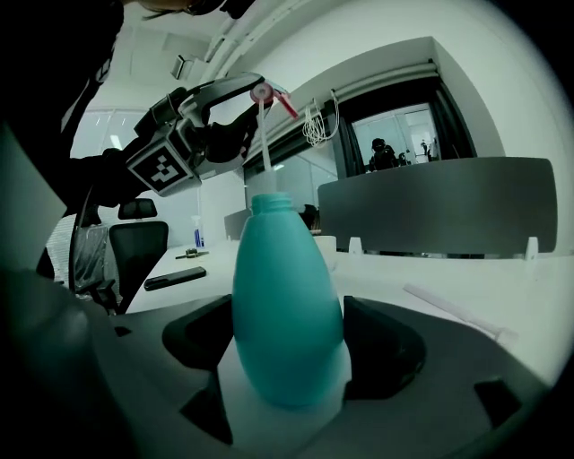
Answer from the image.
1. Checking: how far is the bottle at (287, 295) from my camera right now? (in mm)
61
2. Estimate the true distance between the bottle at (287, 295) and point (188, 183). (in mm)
156
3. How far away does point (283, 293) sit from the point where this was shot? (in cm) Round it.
6
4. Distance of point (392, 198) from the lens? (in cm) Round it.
32
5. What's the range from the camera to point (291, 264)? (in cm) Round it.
7
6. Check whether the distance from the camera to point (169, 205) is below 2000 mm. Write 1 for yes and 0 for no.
1
